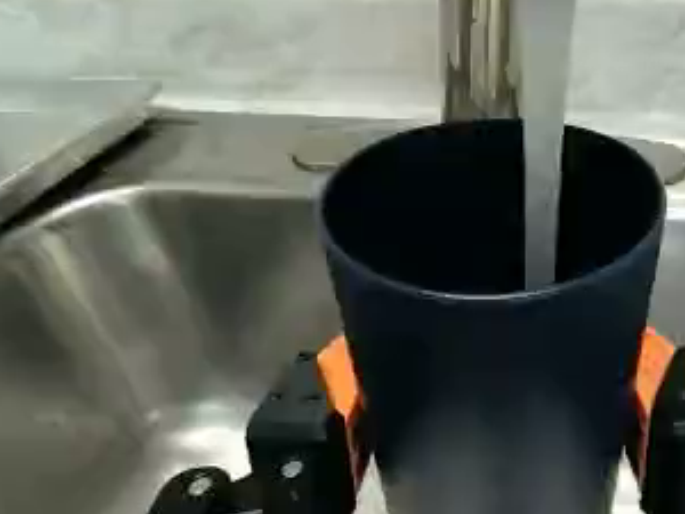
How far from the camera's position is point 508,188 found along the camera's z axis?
13.5 centimetres

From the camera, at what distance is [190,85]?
48.3 centimetres

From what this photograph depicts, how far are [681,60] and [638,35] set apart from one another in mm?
36

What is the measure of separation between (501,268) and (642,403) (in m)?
0.050

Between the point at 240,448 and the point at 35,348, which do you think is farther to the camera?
the point at 240,448

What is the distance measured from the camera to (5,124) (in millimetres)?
493

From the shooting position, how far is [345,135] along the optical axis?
396 millimetres

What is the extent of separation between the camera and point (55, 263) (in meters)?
0.379

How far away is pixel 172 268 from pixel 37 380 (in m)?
0.094

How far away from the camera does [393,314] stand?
9.1 cm

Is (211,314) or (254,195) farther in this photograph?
(211,314)

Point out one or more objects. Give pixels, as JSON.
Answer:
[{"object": "dark cup", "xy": [485, 460]}]

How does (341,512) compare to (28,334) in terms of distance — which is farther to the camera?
(28,334)

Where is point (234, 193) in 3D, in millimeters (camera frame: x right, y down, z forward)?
(-64, -40, 371)

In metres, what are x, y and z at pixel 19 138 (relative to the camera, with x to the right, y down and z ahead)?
(-0.227, -0.087, 0.468)

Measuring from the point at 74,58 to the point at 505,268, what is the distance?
47.1cm

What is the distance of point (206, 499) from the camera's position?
5.15 inches

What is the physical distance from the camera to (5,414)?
36.3 centimetres
